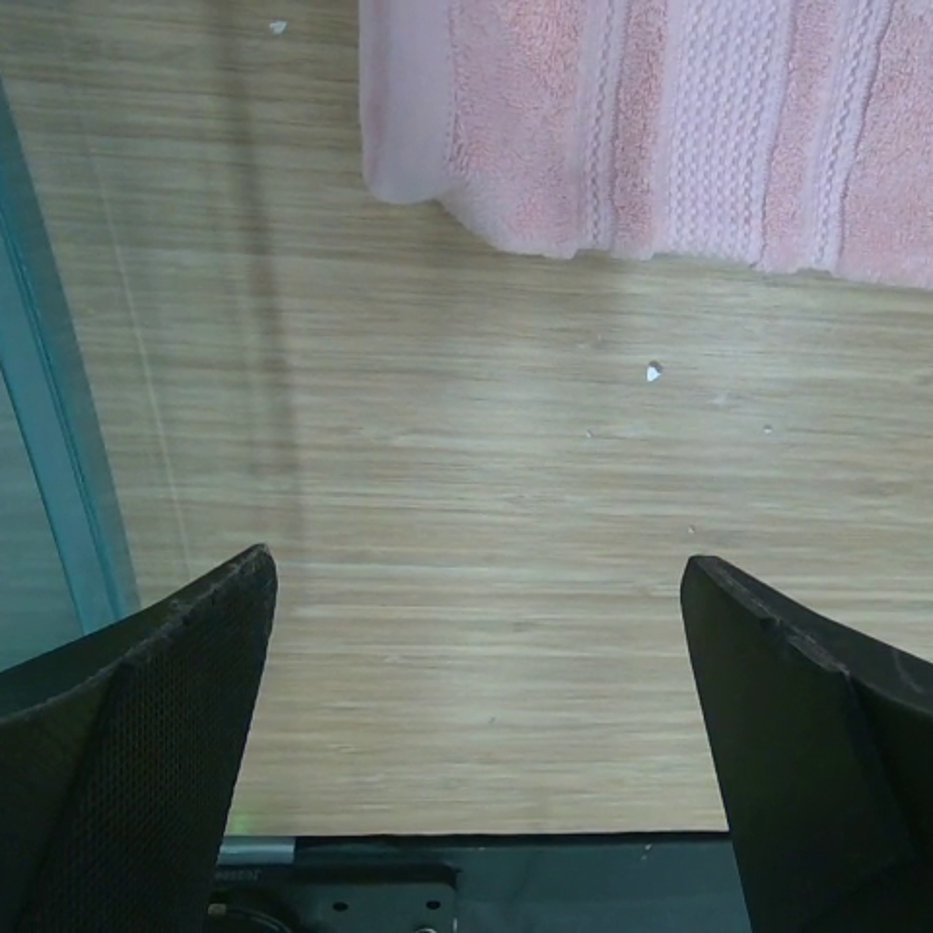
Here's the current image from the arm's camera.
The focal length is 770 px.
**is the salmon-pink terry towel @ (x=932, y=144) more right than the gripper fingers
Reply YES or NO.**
YES

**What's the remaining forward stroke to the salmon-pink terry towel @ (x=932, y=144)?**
11.7 centimetres

